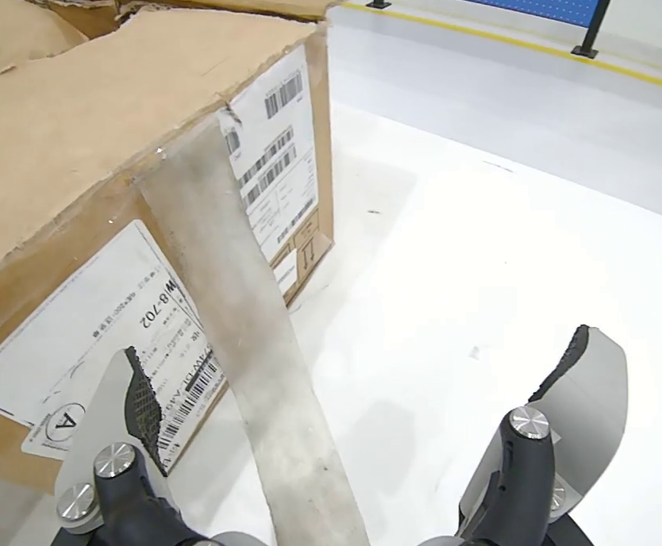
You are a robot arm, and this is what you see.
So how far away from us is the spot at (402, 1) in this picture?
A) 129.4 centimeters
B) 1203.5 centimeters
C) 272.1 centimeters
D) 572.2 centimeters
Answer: C
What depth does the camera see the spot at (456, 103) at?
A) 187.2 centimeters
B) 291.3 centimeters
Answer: A
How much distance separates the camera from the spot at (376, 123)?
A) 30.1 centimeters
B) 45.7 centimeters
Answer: B
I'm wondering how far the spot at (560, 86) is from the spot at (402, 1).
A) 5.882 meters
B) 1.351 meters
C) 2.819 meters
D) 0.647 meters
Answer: B
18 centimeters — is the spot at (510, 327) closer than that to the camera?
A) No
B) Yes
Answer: A
